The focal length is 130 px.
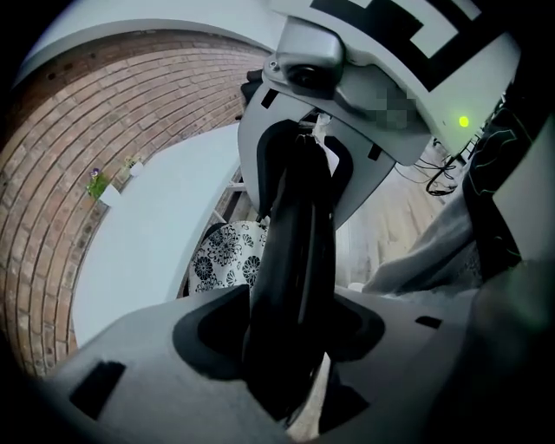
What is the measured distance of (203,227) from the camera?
14.2 centimetres

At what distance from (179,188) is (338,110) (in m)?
0.247

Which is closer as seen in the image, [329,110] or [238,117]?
[329,110]

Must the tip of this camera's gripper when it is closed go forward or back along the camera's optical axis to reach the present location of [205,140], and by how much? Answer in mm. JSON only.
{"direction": "forward", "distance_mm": 208}

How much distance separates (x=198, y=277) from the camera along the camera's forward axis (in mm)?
462

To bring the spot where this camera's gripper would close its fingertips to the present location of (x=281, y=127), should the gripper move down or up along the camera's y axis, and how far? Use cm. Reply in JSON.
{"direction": "up", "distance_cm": 12.7}

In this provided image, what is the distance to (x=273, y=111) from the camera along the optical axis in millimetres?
78

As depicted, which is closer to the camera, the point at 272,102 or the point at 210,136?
the point at 272,102

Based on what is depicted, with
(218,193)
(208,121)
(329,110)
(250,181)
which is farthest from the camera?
(208,121)

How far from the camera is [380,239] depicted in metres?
0.785

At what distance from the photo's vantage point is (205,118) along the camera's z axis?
2.374 ft

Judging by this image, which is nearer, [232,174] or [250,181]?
[250,181]

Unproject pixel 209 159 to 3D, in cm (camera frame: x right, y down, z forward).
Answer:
(-13.5, -12.5, 23.0)

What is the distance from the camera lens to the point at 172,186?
8.13 inches

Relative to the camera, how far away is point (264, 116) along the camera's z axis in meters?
0.081

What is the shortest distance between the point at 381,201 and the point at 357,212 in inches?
11.16

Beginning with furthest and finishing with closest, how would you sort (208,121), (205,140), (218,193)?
1. (208,121)
2. (205,140)
3. (218,193)

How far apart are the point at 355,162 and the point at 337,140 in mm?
20

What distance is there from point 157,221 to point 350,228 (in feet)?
3.361

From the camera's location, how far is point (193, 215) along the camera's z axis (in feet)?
0.498

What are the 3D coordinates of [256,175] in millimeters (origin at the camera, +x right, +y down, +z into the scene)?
(-19, -42, 113)

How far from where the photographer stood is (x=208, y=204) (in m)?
0.160

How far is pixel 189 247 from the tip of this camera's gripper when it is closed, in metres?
0.111

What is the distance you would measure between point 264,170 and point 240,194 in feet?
4.147

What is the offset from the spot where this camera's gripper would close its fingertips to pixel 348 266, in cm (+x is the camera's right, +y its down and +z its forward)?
(44.9, 23.6, 64.0)

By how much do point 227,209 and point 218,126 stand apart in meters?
0.715

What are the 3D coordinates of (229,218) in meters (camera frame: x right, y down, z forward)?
(-0.436, -0.031, 1.160)
